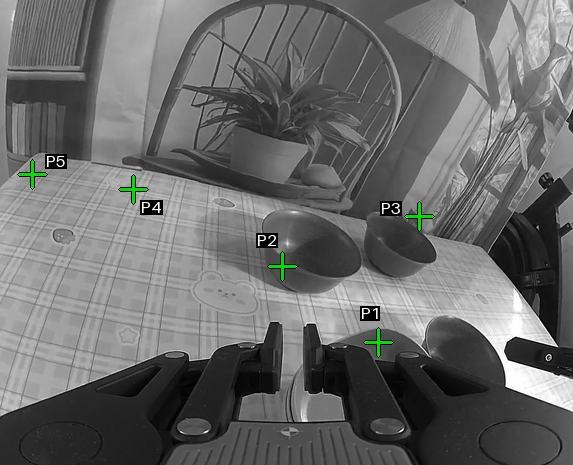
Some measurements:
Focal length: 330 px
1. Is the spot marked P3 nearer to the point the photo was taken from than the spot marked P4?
No
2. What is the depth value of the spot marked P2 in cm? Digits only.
33
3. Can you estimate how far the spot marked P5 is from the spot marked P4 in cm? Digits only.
16
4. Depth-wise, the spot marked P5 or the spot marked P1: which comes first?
spot marked P1
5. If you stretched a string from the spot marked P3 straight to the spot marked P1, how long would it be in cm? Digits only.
56
